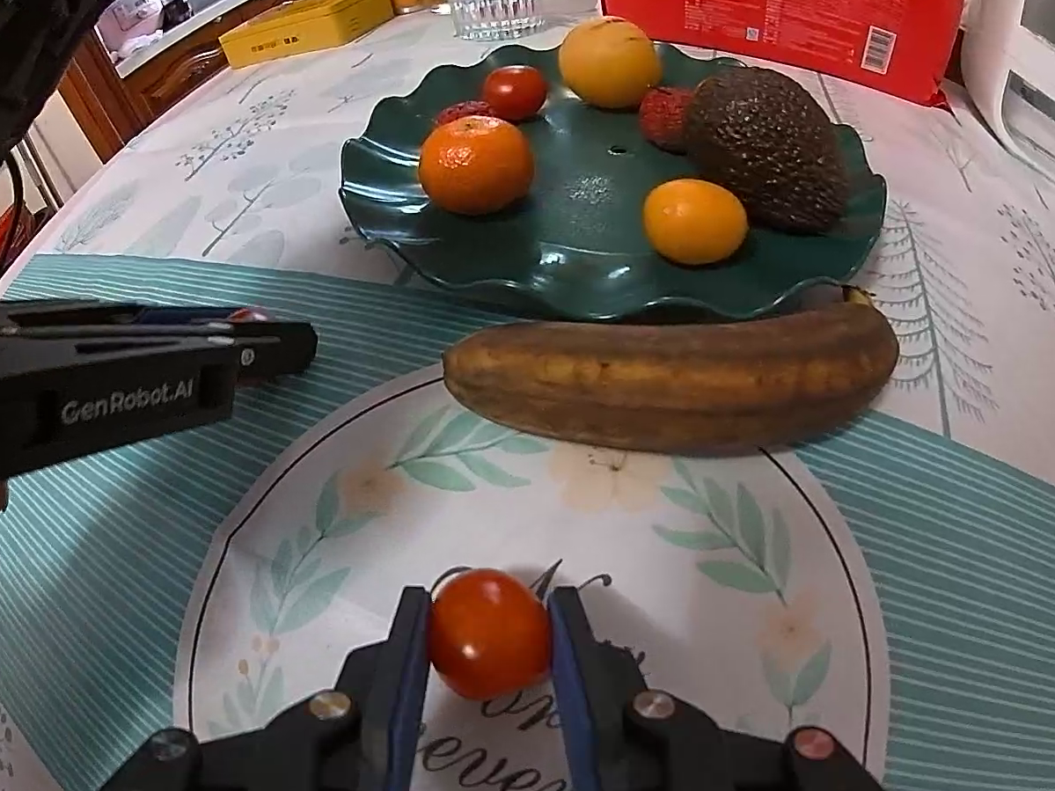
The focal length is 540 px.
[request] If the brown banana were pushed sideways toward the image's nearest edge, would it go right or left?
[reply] right
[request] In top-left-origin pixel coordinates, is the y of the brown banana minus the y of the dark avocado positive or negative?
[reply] positive
